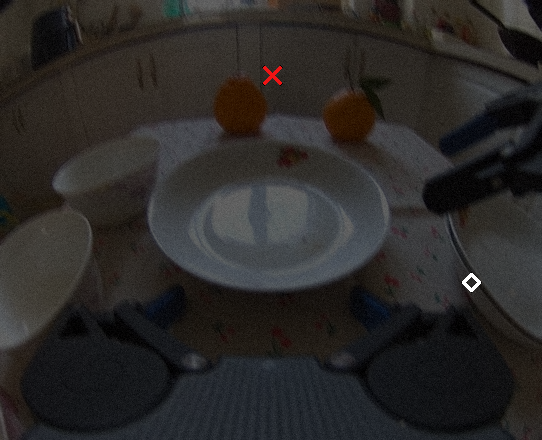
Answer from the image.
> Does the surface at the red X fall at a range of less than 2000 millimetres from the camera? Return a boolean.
true
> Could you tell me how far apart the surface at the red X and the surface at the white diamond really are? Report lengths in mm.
984
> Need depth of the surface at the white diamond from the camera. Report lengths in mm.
122
